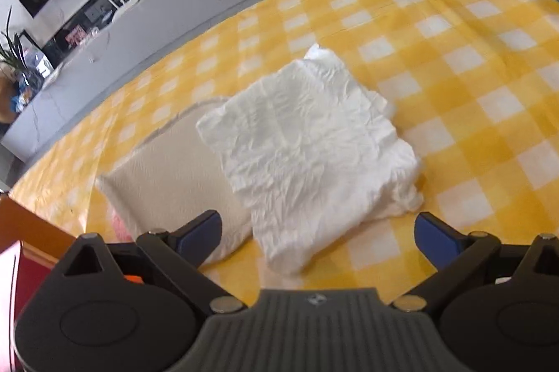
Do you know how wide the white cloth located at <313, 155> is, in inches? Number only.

4.1

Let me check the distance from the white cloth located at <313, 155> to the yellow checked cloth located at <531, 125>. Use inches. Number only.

5.9

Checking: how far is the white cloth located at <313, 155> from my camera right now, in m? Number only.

0.199

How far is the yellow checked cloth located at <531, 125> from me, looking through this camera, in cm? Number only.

17.6

